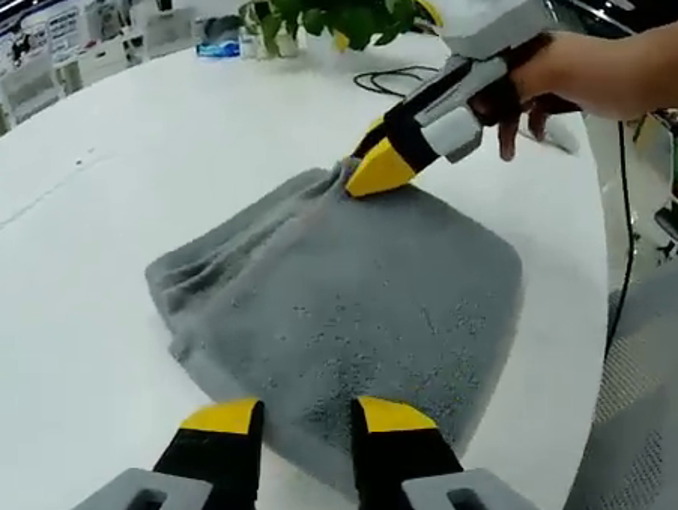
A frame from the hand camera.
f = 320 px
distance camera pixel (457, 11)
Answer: ~12.9 centimeters
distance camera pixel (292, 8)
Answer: ~46.7 centimeters
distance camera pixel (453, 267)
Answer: ~19.1 centimeters
